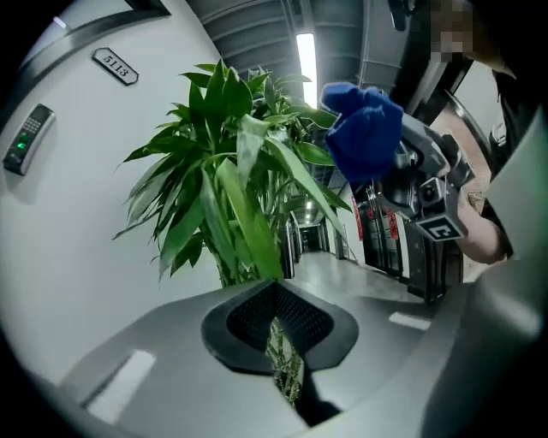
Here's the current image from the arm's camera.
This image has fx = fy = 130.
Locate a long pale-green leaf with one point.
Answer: (248, 218)
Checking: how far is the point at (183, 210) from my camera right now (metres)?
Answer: 0.180 metres.
